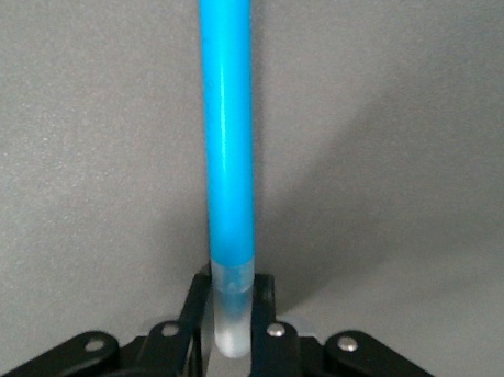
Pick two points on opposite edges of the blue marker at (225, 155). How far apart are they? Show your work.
Physical span ≈ 1.4 cm
Endpoints: (207, 156), (252, 155)
Apparent span = √((252 − 207)² + (156 − 155)²) = 45 px
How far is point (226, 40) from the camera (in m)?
0.122
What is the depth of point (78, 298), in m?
0.156
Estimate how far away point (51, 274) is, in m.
0.154
